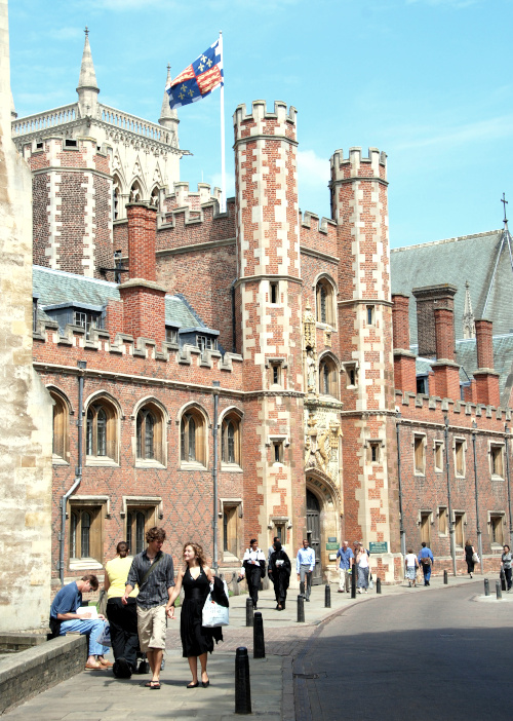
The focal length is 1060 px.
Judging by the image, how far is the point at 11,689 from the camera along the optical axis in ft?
34.9

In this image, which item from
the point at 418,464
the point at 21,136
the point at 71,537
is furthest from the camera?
the point at 21,136

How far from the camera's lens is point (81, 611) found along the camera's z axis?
14.0m

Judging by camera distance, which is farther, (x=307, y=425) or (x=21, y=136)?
(x=21, y=136)

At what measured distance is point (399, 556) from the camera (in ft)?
114

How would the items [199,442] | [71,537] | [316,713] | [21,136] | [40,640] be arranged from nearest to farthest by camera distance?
[316,713] → [40,640] → [71,537] → [199,442] → [21,136]

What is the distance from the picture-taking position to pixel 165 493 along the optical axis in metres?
28.2

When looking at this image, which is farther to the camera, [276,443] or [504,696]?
[276,443]

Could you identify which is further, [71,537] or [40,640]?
[71,537]

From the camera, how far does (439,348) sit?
144ft

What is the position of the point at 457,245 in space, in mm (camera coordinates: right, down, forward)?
(11921, -6799, 62906)

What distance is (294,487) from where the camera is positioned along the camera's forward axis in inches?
1224

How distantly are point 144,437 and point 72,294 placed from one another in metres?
4.83

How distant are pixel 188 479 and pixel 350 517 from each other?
7720mm

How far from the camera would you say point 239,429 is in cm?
3138

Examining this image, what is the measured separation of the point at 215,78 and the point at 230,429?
517 inches

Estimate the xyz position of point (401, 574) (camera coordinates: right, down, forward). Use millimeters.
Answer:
(4805, 7080, 35031)

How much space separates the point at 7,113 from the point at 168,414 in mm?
14800

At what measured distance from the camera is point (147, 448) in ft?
92.1

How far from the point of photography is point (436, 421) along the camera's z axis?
4053 cm

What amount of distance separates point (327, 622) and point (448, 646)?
5.38 m

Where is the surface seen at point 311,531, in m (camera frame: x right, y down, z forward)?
(1.76, 5.47, 33.91)

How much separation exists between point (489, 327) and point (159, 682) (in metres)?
36.5
